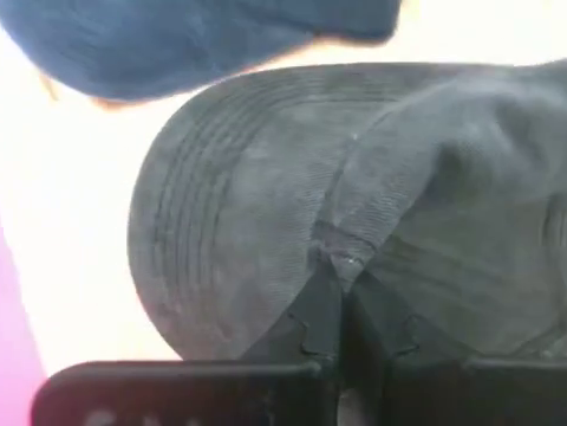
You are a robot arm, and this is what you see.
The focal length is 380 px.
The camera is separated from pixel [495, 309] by 13.3 centimetres.
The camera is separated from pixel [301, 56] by 18.7 centimetres.
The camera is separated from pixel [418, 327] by 6.7 centimetres.
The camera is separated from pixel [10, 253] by 19.5 centimetres.
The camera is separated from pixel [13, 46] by 21.6 centimetres.
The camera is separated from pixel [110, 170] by 19.5 centimetres.
